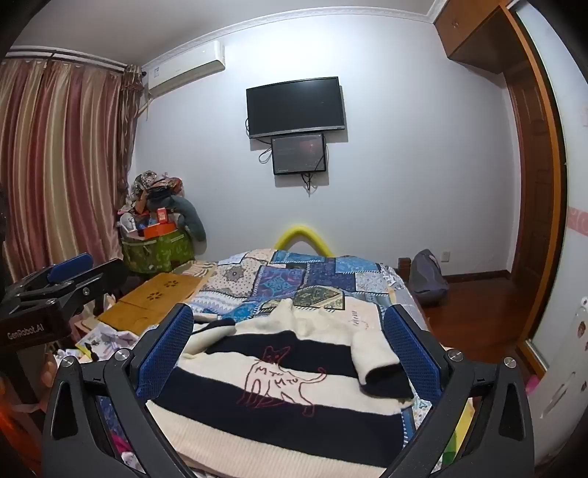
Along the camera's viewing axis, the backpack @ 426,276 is 5 ft out.
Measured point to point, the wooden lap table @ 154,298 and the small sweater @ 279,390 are 3 ft apart.
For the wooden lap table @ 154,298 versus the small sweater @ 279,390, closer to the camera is the small sweater.
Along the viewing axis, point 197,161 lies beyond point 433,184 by 1 ft.
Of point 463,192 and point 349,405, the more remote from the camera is point 463,192.
